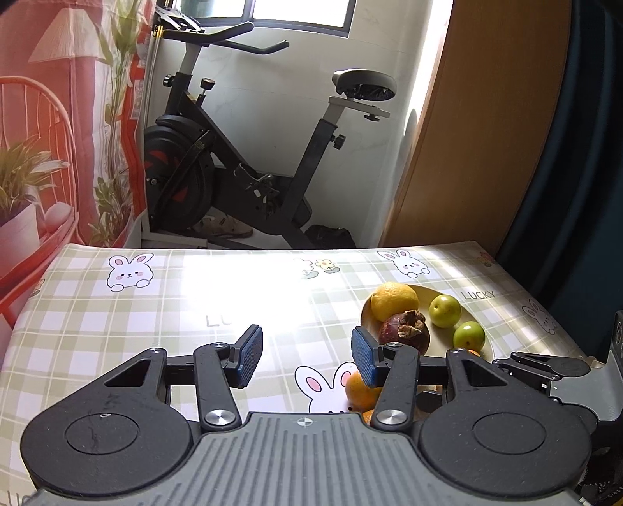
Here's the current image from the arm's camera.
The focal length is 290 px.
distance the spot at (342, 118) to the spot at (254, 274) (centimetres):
97.2
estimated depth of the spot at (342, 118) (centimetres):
111.5
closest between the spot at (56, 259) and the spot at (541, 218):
spot at (56, 259)
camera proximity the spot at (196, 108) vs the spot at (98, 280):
spot at (98, 280)
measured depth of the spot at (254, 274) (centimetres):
40.8
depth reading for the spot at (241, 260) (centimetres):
42.8
